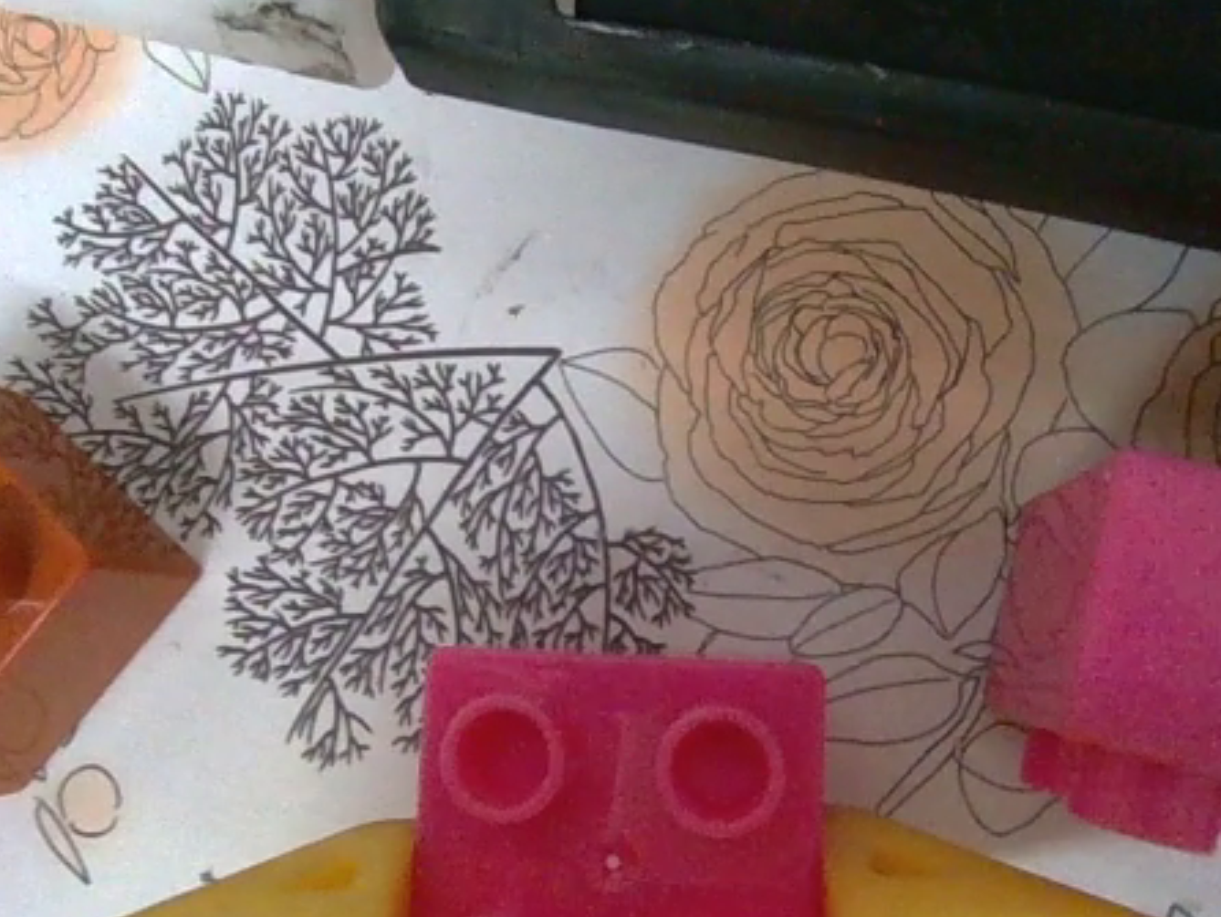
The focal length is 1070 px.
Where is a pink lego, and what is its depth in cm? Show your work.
Position in the image: (620, 830)
Edge pixels: (415, 856), (823, 879)
Span in the image = √((823 − 415)² + (879 − 856)²) = 409 px
Actual span ≈ 3.2 cm
Distance = focal length × actual span ÷ span in the image = 1070 × 3.2 ÷ 409 = 8.4 cm
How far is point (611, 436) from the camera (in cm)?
10.7
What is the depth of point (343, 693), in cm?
10.8
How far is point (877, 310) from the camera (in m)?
0.10
